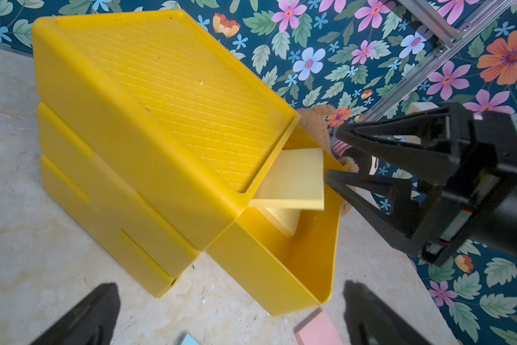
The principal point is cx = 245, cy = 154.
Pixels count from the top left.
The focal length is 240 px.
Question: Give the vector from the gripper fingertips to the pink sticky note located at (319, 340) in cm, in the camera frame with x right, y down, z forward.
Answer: [13.6, 22.2, 29.0]

